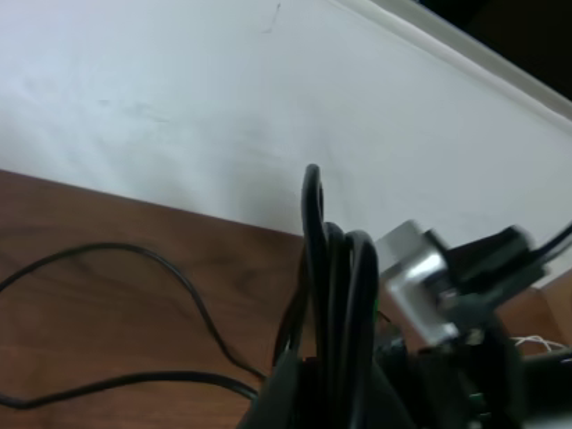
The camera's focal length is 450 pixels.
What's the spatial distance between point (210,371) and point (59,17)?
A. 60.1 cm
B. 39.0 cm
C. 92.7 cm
B

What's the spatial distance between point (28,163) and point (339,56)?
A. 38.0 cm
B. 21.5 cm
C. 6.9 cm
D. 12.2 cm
A

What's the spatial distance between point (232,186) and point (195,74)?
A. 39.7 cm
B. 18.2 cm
B

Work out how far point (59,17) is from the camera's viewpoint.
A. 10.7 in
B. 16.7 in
B

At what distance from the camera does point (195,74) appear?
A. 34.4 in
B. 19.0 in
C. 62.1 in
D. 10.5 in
B

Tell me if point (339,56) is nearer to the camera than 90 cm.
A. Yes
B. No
A

